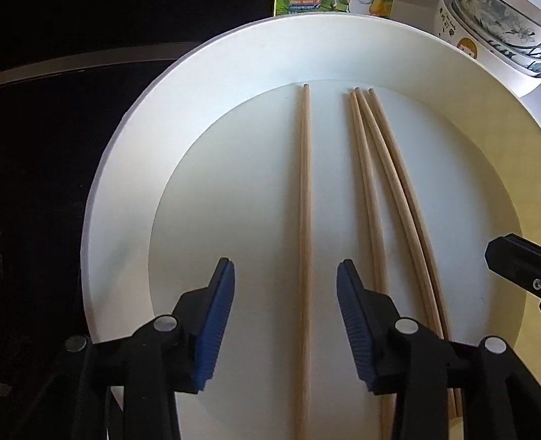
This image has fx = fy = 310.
In this image, pixel (30, 95) is behind pixel (39, 195) by roughly 3.6 cm.
Pixel (524, 355) sits 13.9 cm from the camera.
Taking depth into account, pixel (141, 167) and pixel (39, 195) are 12.4 cm apart.
The additional distance from the camera to pixel (526, 192), beyond pixel (246, 355), is 2.4 cm.
The camera depth at pixel (281, 353) is 15.3 cm.
From the lens, pixel (141, 167) is about 14.9 cm away.
distance from pixel (524, 355) to pixel (246, 355) is roughly 18.4 cm
